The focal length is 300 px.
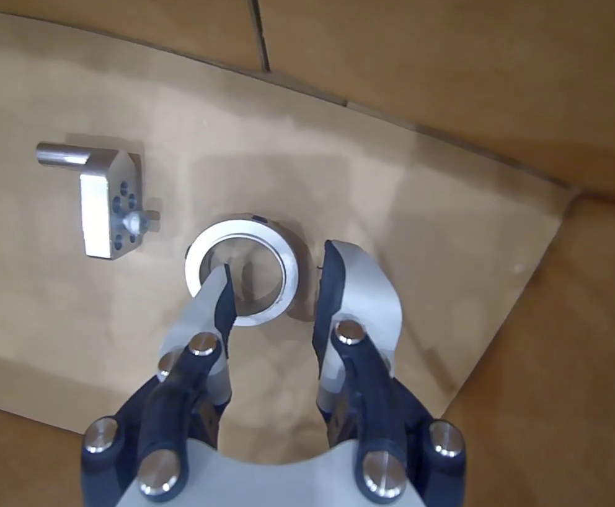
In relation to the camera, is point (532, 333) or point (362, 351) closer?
point (362, 351)

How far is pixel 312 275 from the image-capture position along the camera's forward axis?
0.142m

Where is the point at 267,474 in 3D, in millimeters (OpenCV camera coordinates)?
(-8, 44, 55)

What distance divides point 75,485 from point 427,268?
0.760ft

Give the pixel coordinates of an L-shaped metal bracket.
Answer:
(106, 201)

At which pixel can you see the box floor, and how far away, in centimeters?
(54, 301), 13.9 centimeters

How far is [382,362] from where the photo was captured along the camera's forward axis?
7.7 cm

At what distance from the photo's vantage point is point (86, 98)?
11.4 centimetres

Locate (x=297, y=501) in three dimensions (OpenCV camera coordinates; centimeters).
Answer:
(-0.2, 4.6, 5.1)

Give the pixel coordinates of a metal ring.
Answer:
(271, 244)

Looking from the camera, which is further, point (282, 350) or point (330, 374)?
point (282, 350)

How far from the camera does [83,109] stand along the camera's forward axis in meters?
0.116

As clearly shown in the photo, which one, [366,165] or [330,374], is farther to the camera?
[366,165]

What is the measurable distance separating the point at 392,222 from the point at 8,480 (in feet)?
0.835

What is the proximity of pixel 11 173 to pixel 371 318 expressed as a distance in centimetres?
16.7

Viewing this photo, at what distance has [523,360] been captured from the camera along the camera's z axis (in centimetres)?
13.5

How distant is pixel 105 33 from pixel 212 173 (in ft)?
0.222

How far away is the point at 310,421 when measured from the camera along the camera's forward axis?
168 millimetres

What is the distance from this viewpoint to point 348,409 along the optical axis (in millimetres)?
69

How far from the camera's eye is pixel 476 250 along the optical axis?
5.56 inches
